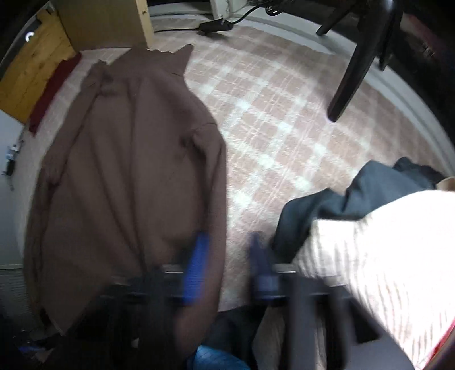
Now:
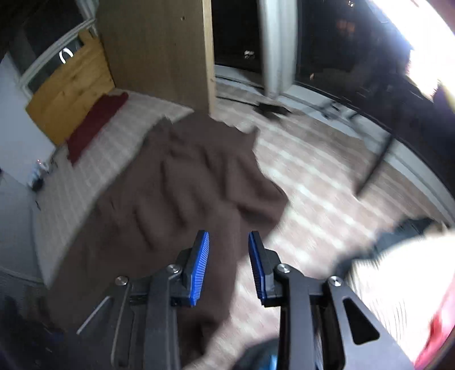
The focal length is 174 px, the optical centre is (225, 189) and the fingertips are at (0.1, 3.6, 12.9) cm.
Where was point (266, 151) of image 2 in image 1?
[201, 69]
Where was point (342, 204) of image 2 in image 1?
[307, 126]
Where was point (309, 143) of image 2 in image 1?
[262, 56]
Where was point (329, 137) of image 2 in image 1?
[289, 50]
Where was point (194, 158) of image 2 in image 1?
[119, 92]
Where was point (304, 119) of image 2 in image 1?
[256, 35]
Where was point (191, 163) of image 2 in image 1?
[115, 97]
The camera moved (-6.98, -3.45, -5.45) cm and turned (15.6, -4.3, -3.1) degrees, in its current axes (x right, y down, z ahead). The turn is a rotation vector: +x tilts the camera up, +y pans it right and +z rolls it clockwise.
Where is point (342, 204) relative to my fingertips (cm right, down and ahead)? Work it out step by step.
Match in image 1: (307, 126)
Lens distortion: too large to triangulate
Depth ≈ 19.1 cm
Right of the camera ≈ 15.4 cm
Down from the camera ≈ 2.0 cm
Offset = (right, down, depth) - fingertips = (15.4, 2.0, 19.1) - (0.1, 3.6, 12.9) = (15.3, -1.6, 6.2) cm
Between the fingers? no
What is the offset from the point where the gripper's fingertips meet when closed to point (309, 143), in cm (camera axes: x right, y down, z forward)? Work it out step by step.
Match in image 1: (262, 56)
Lens distortion: too large to triangulate
Depth ≈ 24.2 cm
Right of the camera ≈ 13.2 cm
Down from the camera ≈ -7.3 cm
Offset = (right, down, depth) - fingertips = (13.2, -7.3, 24.2) - (0.1, 3.6, 12.9) = (13.1, -10.9, 11.3) cm
Between the fingers? no
